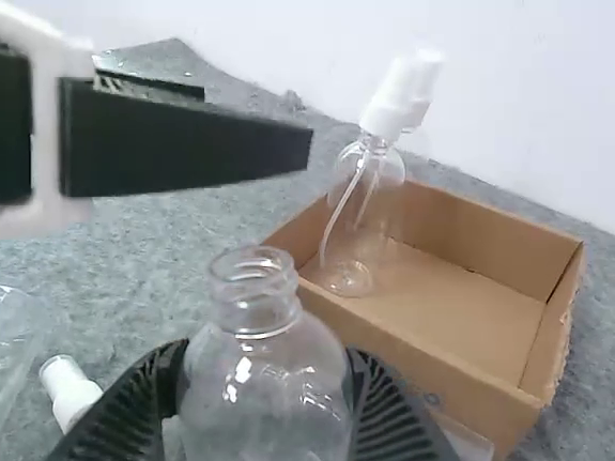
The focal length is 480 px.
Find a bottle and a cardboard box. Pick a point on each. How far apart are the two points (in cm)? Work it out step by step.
Bottle: at (264, 389), depth ≈ 10.9 cm
Cardboard box: at (471, 318), depth ≈ 31.3 cm
Offset in the image plane ≈ 12.6 cm
Depth offset = 31.3 - 10.9 = 20.4 cm
Distance = sqrt(offset in the image plane^2 + depth offset^2) = sqrt(12.6^2 + 20.4^2) = 24.0 cm
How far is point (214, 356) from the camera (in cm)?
11.2
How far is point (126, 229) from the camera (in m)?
0.357
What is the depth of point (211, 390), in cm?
11.0
